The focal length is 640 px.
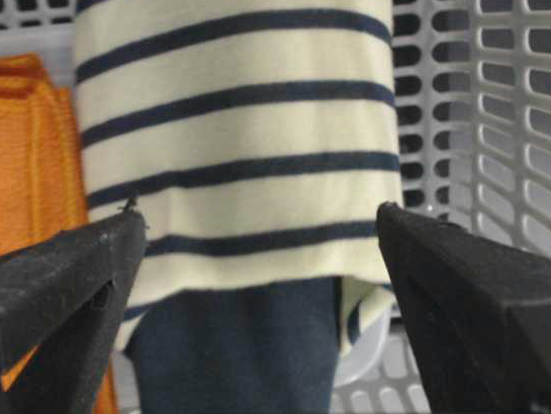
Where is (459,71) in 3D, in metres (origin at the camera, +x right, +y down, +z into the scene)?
(0.086, -0.063, 0.299)

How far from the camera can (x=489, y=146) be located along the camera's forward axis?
0.970 feet

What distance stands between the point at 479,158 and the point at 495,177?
0.012 metres

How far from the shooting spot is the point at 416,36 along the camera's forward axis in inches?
11.52

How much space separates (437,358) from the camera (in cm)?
12.7

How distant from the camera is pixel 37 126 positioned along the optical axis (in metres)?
0.224

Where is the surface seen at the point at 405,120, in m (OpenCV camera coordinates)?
(0.063, -0.042, 0.312)

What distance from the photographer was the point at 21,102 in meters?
0.221

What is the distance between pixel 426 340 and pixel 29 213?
159 mm

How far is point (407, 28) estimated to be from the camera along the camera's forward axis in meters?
0.295

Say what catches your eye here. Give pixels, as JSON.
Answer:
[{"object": "orange cloth", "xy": [12, 157]}, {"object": "slipper", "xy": [237, 126]}]

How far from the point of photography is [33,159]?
0.742ft

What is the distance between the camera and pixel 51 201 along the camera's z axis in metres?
0.232
